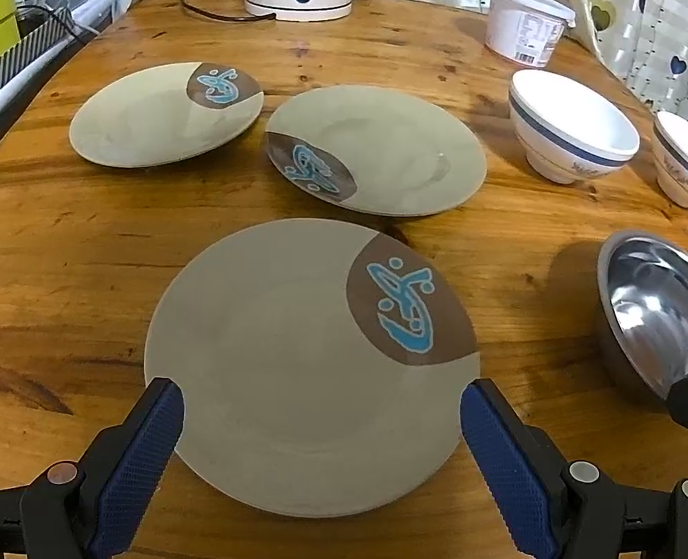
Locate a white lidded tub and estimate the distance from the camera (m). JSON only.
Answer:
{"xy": [527, 21], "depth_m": 0.411}

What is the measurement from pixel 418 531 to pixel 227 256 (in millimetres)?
159

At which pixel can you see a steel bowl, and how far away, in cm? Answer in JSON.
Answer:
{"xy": [663, 320], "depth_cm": 22.9}

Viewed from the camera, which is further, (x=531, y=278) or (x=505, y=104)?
(x=505, y=104)

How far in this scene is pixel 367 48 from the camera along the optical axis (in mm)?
422

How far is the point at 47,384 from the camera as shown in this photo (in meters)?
0.17

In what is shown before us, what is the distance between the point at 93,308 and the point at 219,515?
0.12 metres

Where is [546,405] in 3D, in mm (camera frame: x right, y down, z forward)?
(104, 64, 194)

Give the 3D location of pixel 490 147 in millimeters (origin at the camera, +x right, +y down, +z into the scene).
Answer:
(121, -107, 325)

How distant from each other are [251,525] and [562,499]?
126mm

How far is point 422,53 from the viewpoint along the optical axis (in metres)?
0.43

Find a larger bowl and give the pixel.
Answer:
[572, 125]

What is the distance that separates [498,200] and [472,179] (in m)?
0.03

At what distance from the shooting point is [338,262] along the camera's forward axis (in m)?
0.22

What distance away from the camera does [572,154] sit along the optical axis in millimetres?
255

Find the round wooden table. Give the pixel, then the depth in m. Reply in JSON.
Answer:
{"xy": [43, 306], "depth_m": 0.193}

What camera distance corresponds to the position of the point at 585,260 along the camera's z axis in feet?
0.85

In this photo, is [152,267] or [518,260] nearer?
[152,267]

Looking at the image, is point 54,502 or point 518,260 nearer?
point 54,502

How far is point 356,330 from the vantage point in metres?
0.20

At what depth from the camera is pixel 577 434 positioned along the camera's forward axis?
0.18 meters
